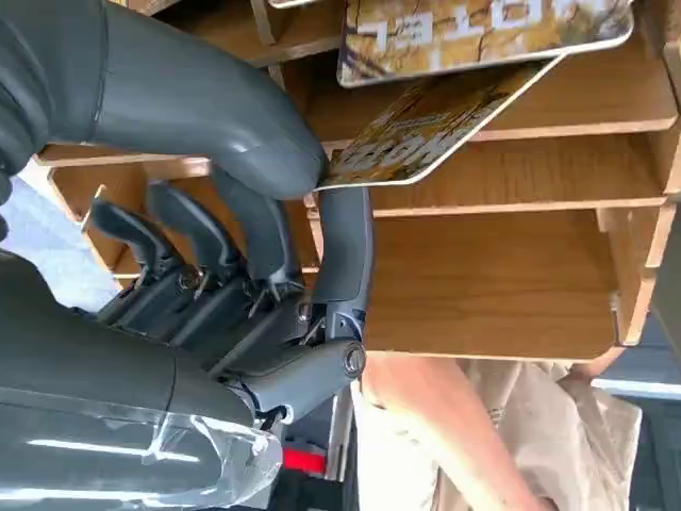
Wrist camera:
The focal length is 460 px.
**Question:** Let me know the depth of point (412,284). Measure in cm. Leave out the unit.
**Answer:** 19

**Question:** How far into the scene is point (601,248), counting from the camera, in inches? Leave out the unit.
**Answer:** 7

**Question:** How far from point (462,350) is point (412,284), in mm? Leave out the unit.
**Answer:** 33

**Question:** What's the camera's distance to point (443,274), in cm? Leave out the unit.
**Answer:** 19

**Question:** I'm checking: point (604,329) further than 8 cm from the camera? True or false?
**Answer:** True.

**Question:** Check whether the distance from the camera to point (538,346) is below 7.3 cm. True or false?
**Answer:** False.

